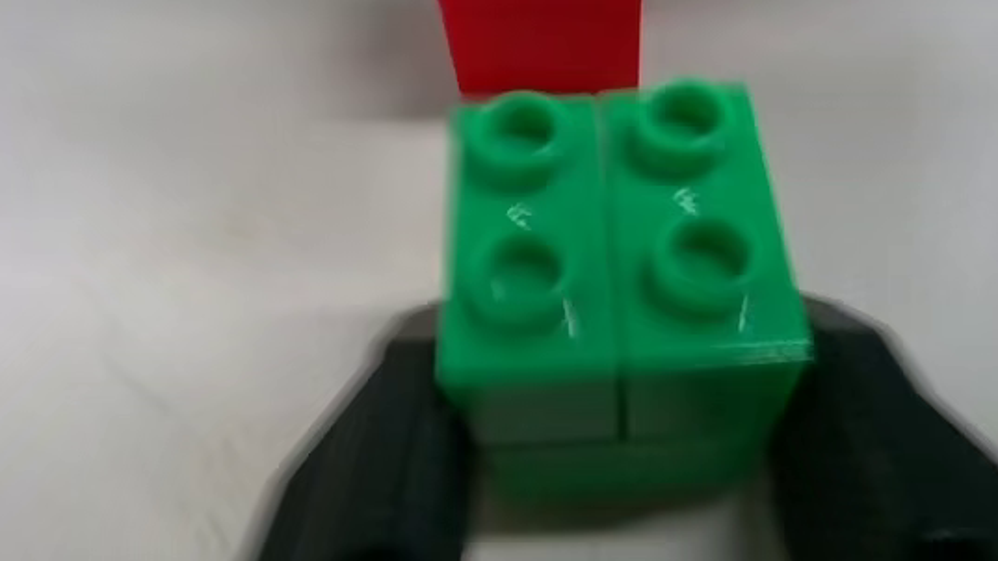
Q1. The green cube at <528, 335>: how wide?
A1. Best guess: 0.6 inches.

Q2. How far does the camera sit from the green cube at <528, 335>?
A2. Its depth is about 2.7 inches.

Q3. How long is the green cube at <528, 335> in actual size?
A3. Around 1.5 inches long.

